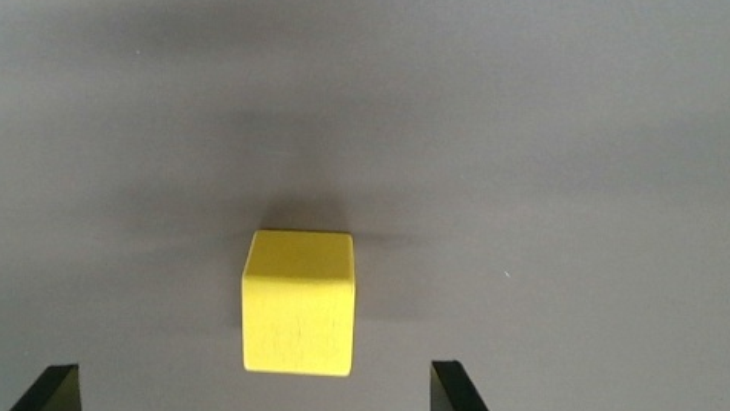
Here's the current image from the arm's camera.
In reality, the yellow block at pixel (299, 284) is 48 mm wide.
